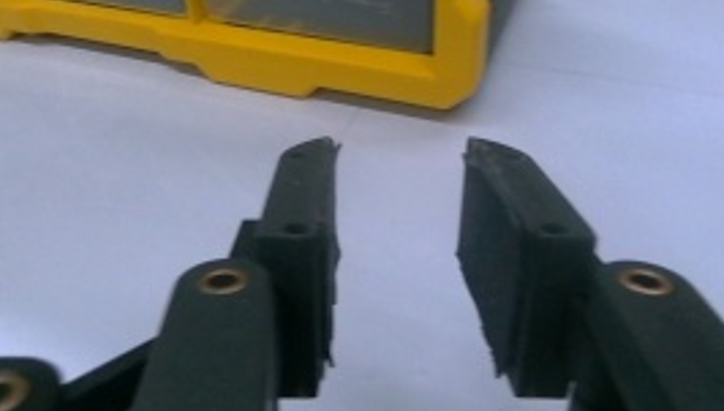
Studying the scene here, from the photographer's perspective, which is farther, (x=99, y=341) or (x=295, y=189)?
(x=99, y=341)

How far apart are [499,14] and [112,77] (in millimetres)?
190

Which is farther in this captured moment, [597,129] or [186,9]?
[186,9]

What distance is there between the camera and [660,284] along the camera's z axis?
0.073 metres

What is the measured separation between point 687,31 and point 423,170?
17.7 centimetres

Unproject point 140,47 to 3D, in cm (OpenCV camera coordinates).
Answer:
(-11.0, -7.8, 28.8)

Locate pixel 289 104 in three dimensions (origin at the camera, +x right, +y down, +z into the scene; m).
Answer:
(-0.033, -0.046, 0.268)

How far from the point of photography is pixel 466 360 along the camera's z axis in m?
0.171

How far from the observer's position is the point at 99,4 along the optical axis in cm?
29.3

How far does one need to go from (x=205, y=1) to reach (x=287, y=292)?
224 mm

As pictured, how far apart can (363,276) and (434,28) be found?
0.330ft

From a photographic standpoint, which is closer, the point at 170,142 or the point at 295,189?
the point at 295,189

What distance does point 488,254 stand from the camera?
0.091 meters

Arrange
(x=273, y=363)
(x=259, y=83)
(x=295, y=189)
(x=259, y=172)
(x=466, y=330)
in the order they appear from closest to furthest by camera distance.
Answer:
(x=273, y=363), (x=295, y=189), (x=466, y=330), (x=259, y=172), (x=259, y=83)

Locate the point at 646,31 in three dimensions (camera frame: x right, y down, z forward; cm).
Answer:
(14.8, -9.1, 30.4)

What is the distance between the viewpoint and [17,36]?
32.9cm

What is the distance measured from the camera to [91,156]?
0.247 metres

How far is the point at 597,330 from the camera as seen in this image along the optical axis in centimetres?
7.0

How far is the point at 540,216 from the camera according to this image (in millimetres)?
81

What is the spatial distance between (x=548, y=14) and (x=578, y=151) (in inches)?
4.70

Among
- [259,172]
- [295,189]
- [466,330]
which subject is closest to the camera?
[295,189]

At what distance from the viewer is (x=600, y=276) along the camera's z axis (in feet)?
0.242

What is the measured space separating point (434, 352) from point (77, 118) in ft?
0.643
